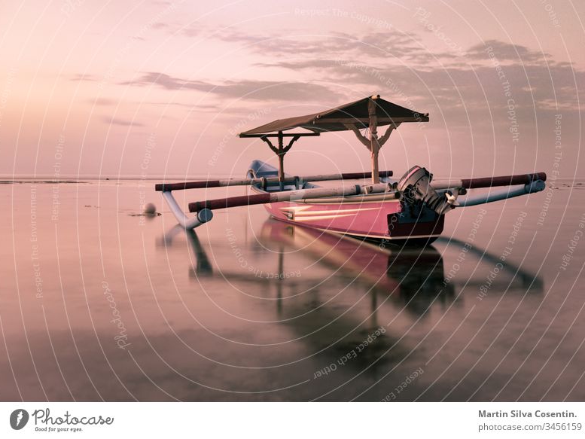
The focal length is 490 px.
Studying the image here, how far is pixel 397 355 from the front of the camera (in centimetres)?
671

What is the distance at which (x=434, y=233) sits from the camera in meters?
15.3

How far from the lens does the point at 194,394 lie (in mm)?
5656

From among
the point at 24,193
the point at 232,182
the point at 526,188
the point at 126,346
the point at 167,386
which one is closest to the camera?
the point at 167,386

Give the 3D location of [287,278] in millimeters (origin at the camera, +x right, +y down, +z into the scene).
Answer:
(-106, 1407, 11657)

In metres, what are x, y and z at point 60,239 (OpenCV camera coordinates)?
(-8.42, 0.74, 17.95)

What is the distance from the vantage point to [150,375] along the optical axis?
616cm

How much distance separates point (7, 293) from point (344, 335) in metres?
7.40

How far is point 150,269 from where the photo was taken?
1284 cm

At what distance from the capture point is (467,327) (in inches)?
309

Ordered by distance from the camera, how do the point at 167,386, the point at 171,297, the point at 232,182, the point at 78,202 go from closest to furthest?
the point at 167,386, the point at 171,297, the point at 232,182, the point at 78,202

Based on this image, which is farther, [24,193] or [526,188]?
[24,193]

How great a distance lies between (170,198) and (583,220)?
19674 millimetres

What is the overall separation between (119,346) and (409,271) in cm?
729

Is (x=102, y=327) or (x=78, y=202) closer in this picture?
(x=102, y=327)

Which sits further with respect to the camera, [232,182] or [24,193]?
[24,193]

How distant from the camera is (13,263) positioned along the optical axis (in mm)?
13584

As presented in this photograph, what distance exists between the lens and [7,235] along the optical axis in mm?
18857

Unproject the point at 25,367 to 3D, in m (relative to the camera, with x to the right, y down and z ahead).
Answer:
(-3.49, 1.93, 6.47)

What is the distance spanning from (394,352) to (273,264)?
22.4ft

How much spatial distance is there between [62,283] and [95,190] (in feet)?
140

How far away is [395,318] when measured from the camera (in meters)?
8.43

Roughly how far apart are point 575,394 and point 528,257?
9.16 meters
